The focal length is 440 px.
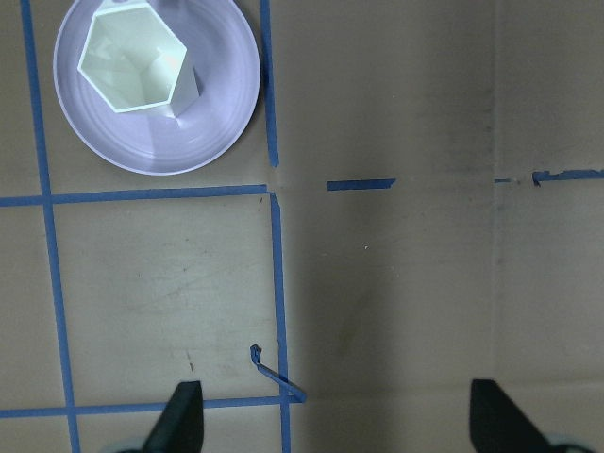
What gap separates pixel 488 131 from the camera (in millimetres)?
465

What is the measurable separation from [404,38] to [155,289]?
374 millimetres

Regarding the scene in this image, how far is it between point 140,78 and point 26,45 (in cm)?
11.9

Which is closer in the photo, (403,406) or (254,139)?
(254,139)

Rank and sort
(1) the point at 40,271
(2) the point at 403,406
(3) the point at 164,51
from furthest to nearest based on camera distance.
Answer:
(2) the point at 403,406
(1) the point at 40,271
(3) the point at 164,51

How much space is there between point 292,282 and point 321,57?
0.240 metres

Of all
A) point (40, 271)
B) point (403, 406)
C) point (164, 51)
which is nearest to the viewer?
point (164, 51)

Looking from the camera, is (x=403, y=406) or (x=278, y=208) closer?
(x=278, y=208)

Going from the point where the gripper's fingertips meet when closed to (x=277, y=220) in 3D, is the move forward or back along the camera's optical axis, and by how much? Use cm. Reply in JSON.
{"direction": "forward", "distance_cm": 30.9}

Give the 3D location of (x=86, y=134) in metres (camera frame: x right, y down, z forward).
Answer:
(-0.219, -0.091, 0.433)

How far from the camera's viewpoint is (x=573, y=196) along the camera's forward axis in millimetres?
477

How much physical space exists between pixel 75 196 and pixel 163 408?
0.254 m

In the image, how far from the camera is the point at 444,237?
47.8cm

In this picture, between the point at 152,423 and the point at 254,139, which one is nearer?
the point at 254,139

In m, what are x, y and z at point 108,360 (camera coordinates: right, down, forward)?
(-0.220, 0.150, 0.485)

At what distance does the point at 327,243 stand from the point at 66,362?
0.318 metres

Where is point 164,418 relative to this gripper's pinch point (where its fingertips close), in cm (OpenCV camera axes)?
(-5.1, -0.6, -4.1)

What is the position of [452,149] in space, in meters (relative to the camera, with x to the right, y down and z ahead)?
(0.156, -0.081, 0.466)

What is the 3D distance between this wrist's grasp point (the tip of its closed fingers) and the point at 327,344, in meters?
0.338

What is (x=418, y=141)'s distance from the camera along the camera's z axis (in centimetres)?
46.3

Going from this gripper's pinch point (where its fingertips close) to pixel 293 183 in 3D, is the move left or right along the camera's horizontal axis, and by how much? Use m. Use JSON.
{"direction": "left", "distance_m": 0.026}

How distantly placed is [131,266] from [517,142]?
0.436 meters

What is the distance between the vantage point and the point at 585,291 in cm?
49.2

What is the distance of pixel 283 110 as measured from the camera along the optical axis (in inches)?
17.90

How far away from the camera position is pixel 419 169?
1.533 feet

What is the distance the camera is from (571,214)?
479mm

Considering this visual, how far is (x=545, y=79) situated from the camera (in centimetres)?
46.0
